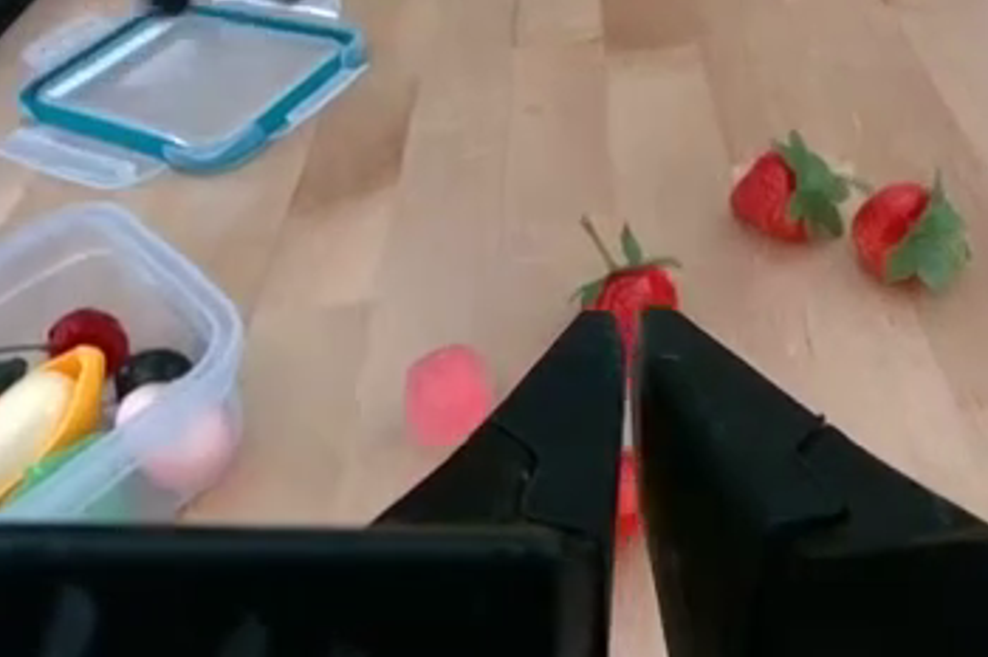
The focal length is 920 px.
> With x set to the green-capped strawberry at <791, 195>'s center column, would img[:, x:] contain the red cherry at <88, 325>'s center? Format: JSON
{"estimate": "no"}
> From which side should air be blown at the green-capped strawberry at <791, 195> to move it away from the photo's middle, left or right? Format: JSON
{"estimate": "left"}
